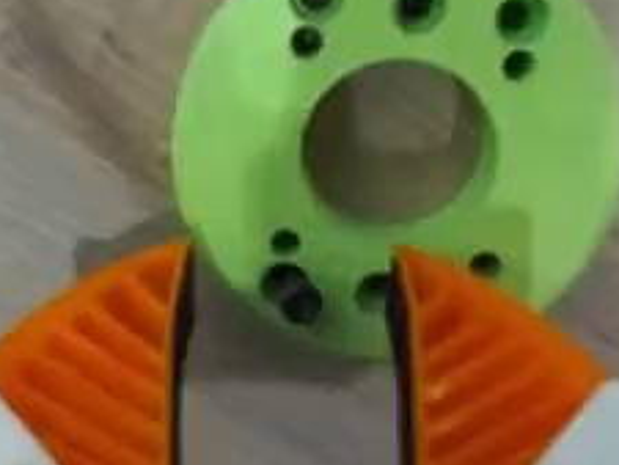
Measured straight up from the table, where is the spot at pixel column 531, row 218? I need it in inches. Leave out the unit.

0.8

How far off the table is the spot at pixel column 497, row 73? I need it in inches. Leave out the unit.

0.8

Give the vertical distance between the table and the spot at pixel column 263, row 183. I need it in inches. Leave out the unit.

0.8

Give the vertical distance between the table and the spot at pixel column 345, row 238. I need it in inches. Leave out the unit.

0.7

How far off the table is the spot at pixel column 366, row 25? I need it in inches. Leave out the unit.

0.8

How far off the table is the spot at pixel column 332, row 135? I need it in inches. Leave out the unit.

0.0

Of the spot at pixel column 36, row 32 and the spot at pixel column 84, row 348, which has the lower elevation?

spot at pixel column 36, row 32

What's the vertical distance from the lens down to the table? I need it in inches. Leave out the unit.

8.3

